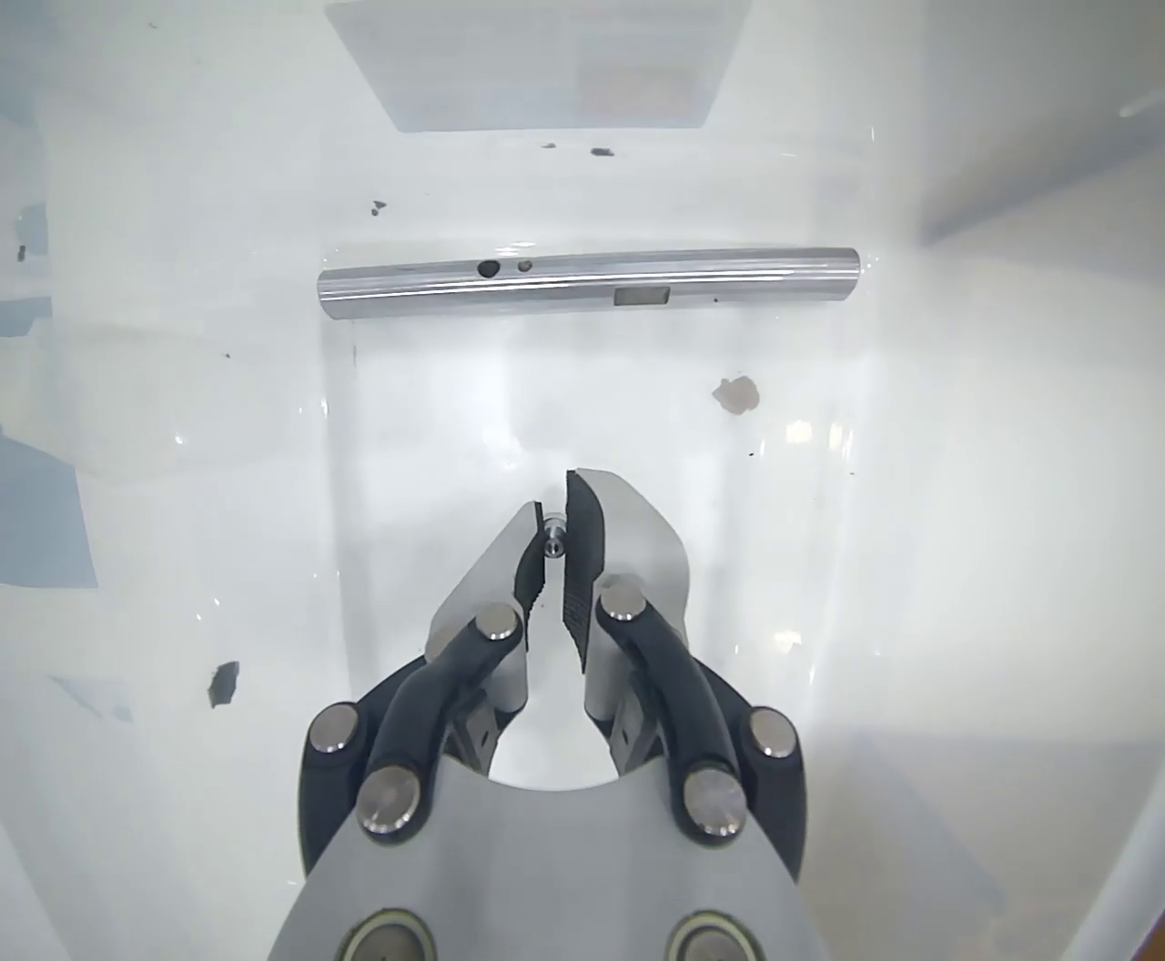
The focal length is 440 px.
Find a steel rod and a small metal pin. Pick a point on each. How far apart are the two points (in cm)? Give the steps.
Steel rod: at (587, 282), depth ~ 13.1 cm
Small metal pin: at (552, 539), depth ~ 12.0 cm
Gap in the image plane ~ 7.6 cm
Depth gap = 13.1 - 12.0 = 1.1 cm
Distance = sqrt(gap in the image plane**2 + depth gap**2) = sqrt(7.6**2 + 1.1**2) = 7.7 cm
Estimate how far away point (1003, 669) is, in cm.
15.8
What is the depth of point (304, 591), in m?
0.158
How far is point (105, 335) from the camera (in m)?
0.146
